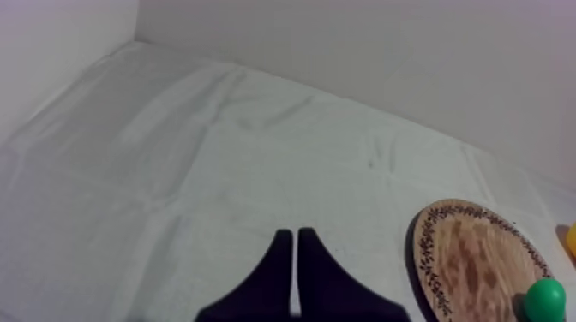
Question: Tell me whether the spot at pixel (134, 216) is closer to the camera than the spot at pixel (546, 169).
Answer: Yes

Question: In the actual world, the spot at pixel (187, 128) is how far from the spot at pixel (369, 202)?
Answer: 10.7 inches

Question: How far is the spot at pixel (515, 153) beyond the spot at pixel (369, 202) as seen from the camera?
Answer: 9.6 inches

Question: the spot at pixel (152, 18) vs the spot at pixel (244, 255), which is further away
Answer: The spot at pixel (152, 18)

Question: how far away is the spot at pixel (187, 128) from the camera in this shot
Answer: 18.0 inches

